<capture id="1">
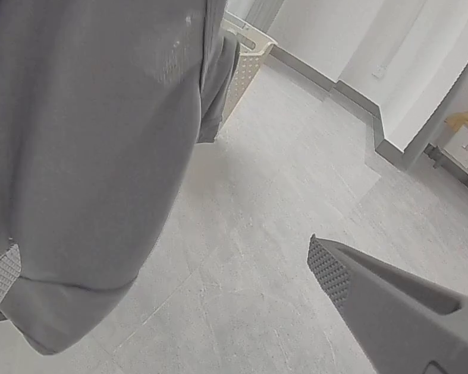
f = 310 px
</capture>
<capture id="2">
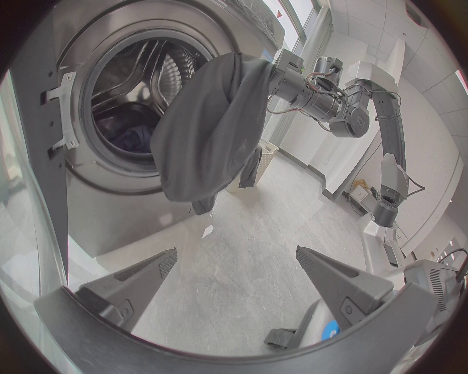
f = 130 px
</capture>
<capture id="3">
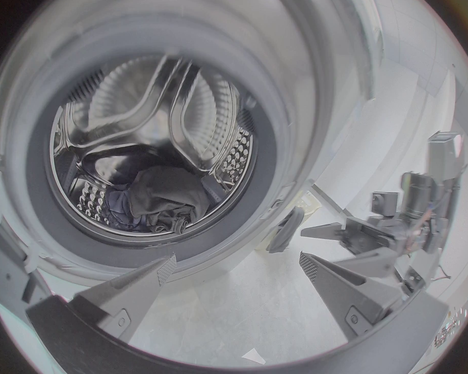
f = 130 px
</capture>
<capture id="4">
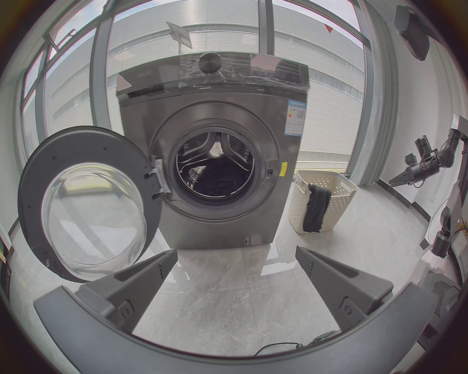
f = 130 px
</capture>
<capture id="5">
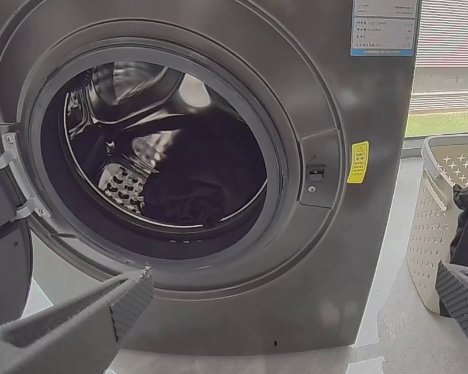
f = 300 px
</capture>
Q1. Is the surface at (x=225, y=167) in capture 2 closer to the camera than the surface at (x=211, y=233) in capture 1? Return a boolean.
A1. True

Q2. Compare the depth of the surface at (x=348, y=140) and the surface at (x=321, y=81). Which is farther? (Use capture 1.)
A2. The surface at (x=321, y=81)

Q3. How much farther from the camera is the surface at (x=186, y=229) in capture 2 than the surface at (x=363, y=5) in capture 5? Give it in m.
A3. 0.31 metres

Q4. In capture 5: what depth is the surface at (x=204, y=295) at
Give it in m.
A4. About 0.49 metres

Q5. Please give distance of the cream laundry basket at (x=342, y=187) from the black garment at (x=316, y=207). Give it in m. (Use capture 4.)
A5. About 0.40 metres

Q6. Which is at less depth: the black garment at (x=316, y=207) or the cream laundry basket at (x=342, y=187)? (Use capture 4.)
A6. The black garment

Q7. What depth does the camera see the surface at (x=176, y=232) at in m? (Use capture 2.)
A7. About 0.50 metres

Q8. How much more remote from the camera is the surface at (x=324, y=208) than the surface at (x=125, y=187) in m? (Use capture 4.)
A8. About 0.26 metres

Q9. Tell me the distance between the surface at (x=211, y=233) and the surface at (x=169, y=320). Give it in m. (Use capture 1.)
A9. About 0.23 metres

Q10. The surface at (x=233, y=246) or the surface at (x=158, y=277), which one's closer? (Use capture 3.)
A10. The surface at (x=158, y=277)

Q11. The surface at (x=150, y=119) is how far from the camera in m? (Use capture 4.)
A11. About 0.30 metres

